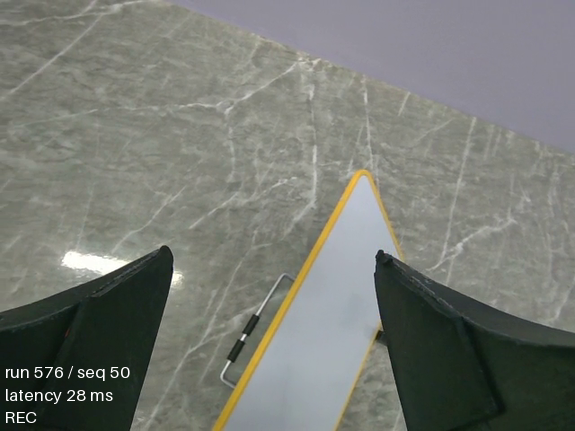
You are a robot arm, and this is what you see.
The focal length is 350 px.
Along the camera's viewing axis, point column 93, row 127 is 45cm out.
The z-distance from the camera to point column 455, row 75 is 59cm.
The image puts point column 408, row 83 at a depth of 62cm.
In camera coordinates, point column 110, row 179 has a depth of 44cm.
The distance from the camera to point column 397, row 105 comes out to 62cm.
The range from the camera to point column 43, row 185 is 41cm.
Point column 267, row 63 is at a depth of 56cm.
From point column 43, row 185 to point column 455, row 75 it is 64cm.
